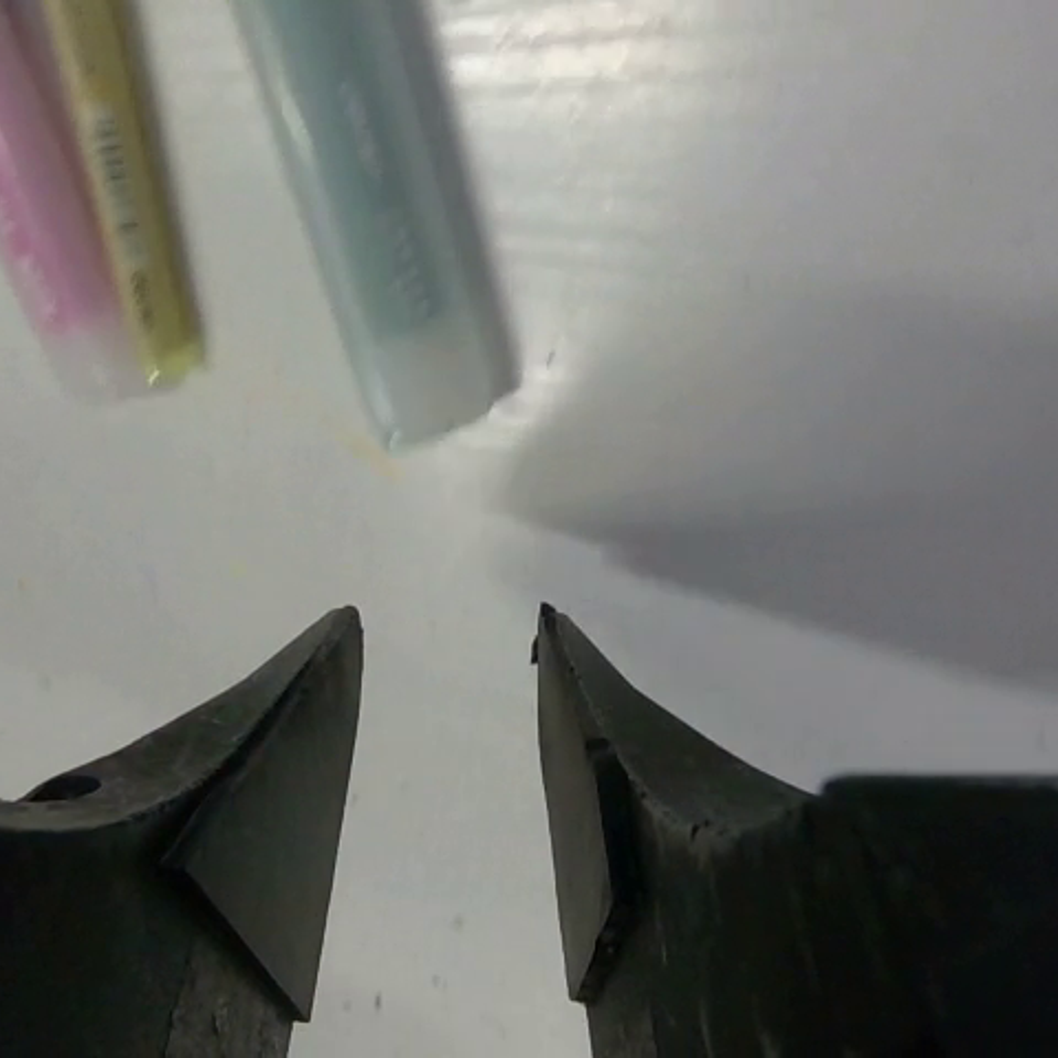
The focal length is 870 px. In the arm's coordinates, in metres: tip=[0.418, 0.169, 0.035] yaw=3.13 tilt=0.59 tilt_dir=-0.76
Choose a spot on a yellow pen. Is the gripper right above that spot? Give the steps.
Yellow pen: pixel (93, 31)
Going straight down, the gripper lands at: (505, 567)
Error right in the image ≈ -0.077 m
Error up in the image ≈ 0.093 m
Image right, in the arm's axes = (cos(yaw), sin(yaw)) = (cos(3.13), sin(3.13)) = (-1.000, 0.012)
Image up, in the arm's axes = (-sin(yaw), cos(yaw)) = (-0.012, -1.000)
Move = error right × image right + error up × image up = -0.077 × (-1.000, 0.012) + 0.093 × (-0.012, -1.000) = (0.076, -0.094) m
Target = tip + move = (0.418, 0.169) + (0.076, -0.094) = (0.494, 0.075) m
Distance to move = √(0.076² + (-0.094)²) = 0.121 m
Lined up (within 0.02 m)? 0.121 ≥ 0.02, so no
